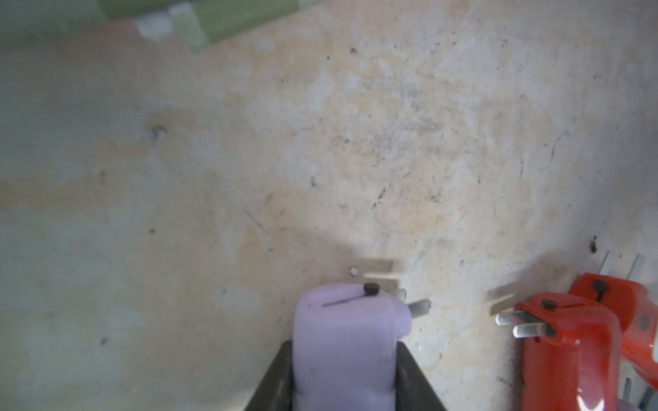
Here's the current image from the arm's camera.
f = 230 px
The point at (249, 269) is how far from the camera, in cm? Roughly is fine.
About 8 centimeters.
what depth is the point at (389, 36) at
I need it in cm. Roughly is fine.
About 9 centimeters.
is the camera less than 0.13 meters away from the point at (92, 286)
Yes.
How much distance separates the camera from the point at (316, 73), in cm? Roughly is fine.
About 8 centimeters.
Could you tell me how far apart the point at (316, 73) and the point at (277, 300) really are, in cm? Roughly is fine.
About 8 centimeters.
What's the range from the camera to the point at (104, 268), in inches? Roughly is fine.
About 3 inches.
